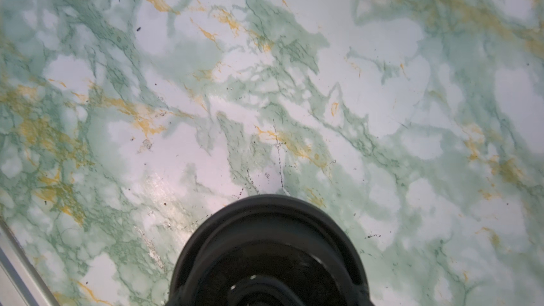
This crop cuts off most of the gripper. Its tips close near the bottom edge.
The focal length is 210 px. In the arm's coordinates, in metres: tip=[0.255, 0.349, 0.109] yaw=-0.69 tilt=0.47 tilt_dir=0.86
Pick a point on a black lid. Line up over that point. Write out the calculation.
Black lid: pixel (268, 248)
Going straight down, the gripper lands at: (260, 298)
Gap right in the image ≈ 0.003 m
Gap up in the image ≈ 0.026 m
Image right, in the arm's axes = (cos(yaw), sin(yaw)) = (cos(-0.69), sin(-0.69)) = (0.771, -0.637)
Image up, in the arm's axes = (-sin(yaw), cos(yaw)) = (0.637, 0.771)
Move = gap right * image right + gap up * image up = 0.003 * (0.771, -0.637) + 0.026 * (0.637, 0.771) = (0.019, 0.018) m
Target = tip + move = (0.255, 0.349) + (0.019, 0.018) = (0.274, 0.367) m
Length of the move = sqrt(0.019^2 + 0.018^2) = 0.026 m
Already lined up (within 0.02 m)? 0.026 >= 0.02, so no
